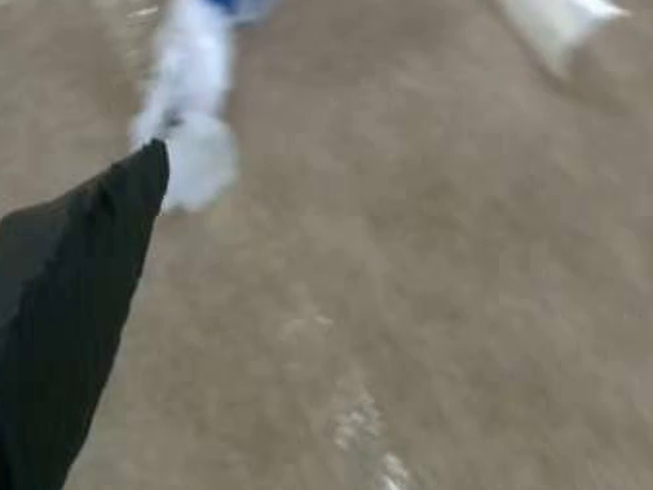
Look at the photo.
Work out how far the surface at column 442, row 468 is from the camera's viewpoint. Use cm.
41.1
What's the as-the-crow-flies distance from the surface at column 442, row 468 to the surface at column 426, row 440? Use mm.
17
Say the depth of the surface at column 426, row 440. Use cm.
41.6
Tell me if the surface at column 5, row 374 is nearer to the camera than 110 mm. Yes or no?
Yes
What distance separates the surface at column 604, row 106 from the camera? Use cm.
59.2
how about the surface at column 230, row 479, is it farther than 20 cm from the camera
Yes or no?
Yes
